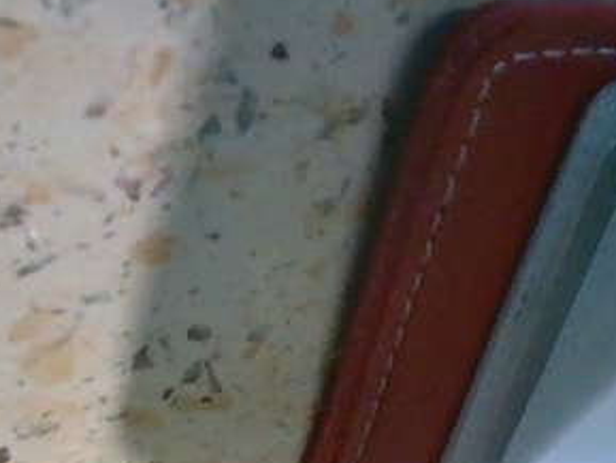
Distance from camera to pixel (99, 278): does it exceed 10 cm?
no
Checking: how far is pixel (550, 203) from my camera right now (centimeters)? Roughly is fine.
7
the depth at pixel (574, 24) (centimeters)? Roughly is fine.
6
